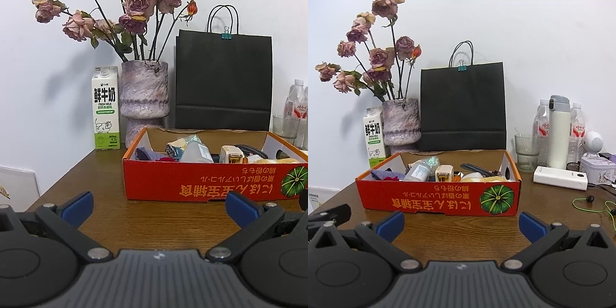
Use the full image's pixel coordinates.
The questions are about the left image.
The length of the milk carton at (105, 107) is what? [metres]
0.235
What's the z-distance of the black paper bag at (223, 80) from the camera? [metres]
0.500
